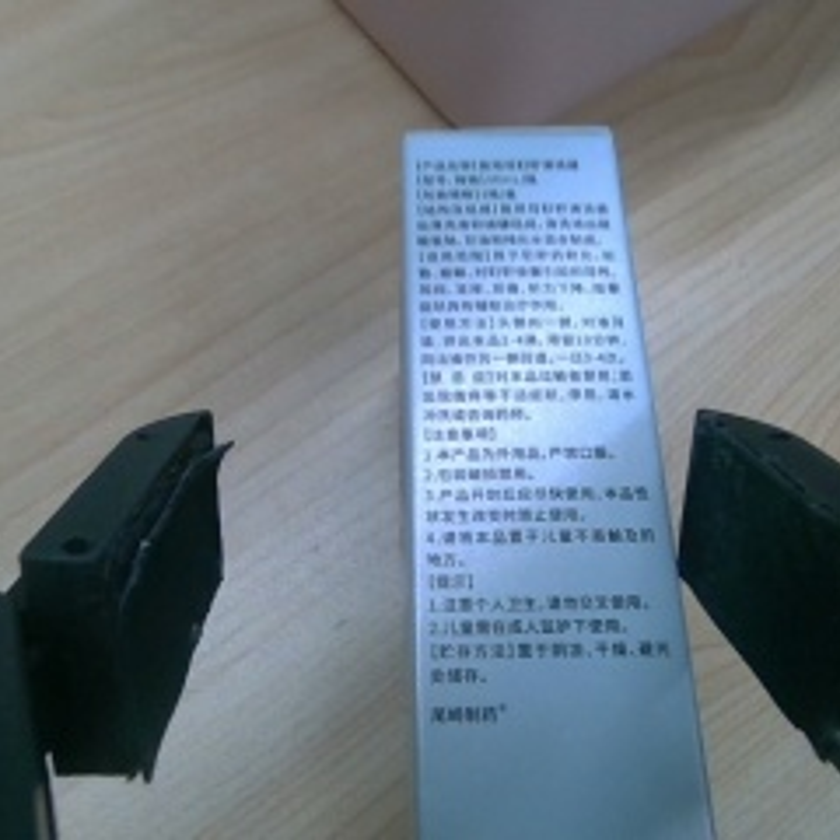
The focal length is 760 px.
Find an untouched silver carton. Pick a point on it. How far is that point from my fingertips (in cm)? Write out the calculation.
Where the fingertips would meet: at (436, 470), depth ≈ 11.4 cm
Untouched silver carton: at (558, 726), depth ≈ 9.5 cm
Ahead = object depth - fingertip depth = 9.5 - 11.4 = -1.9 cm
Right of the fingertips ≈ 1.4 cm
Down from the fingertips ≈ 3.1 cm
Total distance = √(ahead² + right² + down²) = √((-1.9)² + 1.4² + 3.1²) = 3.9 cm
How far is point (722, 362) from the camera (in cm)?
20.3
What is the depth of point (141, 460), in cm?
8.6
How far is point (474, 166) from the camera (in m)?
0.13
